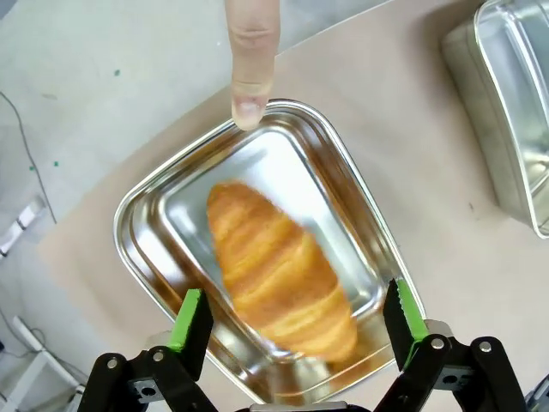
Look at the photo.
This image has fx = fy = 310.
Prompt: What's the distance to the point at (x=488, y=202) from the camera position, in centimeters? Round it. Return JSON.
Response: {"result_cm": 22}

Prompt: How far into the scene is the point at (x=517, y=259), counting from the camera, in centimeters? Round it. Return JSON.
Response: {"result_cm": 24}

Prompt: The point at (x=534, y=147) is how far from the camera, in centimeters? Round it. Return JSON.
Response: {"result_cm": 21}

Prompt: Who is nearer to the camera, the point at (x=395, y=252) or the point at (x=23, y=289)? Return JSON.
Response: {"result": "point at (x=395, y=252)"}

